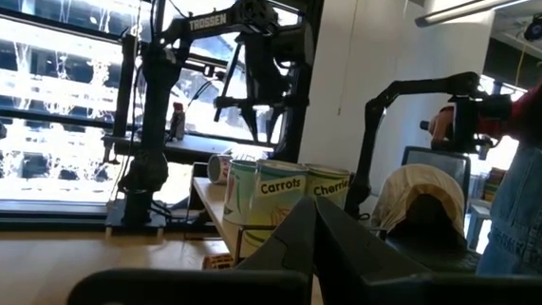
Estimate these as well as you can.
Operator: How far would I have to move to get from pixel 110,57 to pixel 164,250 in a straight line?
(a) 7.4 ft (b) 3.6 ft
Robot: (a) 7.4 ft
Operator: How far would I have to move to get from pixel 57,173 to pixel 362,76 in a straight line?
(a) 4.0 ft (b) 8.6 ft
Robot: (b) 8.6 ft
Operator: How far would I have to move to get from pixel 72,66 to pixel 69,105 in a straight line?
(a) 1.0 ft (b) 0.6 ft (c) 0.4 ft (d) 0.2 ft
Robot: (a) 1.0 ft
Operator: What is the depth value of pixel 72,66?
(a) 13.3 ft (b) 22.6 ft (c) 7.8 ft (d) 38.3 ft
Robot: (c) 7.8 ft
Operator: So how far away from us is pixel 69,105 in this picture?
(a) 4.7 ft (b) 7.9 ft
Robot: (b) 7.9 ft
